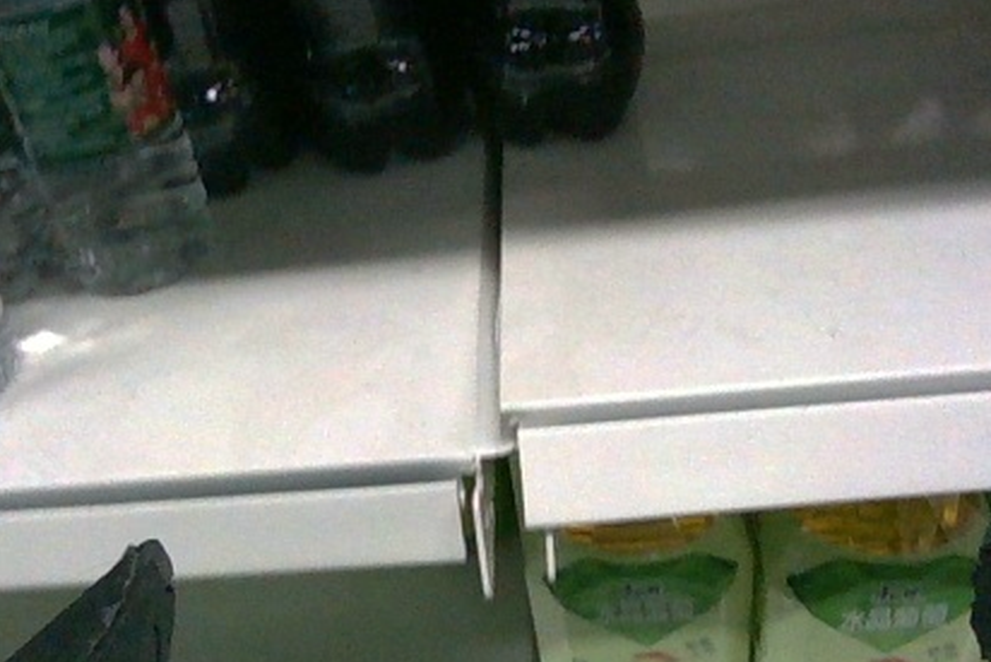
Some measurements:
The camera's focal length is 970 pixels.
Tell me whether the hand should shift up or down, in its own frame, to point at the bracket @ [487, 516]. You'd move down.
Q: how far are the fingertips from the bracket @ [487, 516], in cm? My estimate: 21.3 centimetres.
